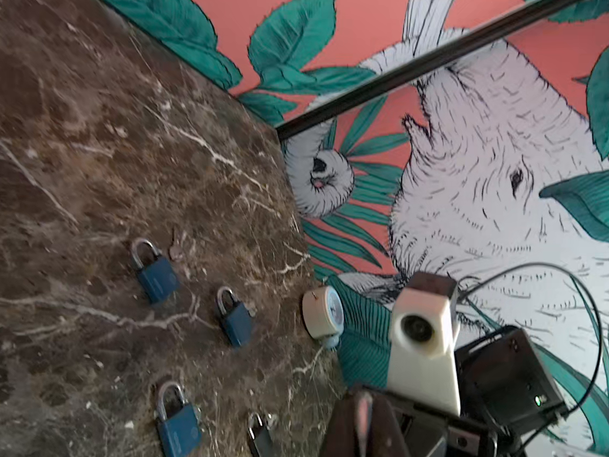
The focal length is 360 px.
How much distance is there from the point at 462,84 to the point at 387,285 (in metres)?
0.471

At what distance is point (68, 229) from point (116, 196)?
6.6 cm

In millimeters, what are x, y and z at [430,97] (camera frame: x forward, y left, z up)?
(817, -303, 292)

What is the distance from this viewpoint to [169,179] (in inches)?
19.17

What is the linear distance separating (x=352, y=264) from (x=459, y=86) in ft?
1.523

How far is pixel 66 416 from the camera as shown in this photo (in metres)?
0.302

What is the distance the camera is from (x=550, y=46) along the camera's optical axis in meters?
0.713

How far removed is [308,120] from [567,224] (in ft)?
2.067

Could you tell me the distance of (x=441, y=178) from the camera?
2.589 feet

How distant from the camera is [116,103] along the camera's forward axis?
1.472 feet

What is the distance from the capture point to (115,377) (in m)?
0.344

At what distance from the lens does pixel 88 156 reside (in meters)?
0.392

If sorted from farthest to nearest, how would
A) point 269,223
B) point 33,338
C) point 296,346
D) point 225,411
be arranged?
point 269,223, point 296,346, point 225,411, point 33,338

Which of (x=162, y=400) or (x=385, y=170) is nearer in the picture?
(x=162, y=400)

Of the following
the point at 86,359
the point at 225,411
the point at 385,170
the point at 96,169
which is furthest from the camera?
the point at 385,170

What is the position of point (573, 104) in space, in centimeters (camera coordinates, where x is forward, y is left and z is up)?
(68.2, -57.3, 24.6)

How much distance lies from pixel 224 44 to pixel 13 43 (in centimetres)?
34.6

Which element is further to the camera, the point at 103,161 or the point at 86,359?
the point at 103,161

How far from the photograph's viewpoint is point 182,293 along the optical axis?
443 millimetres

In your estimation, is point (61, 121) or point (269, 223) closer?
point (61, 121)

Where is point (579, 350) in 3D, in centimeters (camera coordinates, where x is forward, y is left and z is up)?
(64.8, -54.1, -22.5)

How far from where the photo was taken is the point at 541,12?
2.333 feet

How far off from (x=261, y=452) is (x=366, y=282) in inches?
17.60
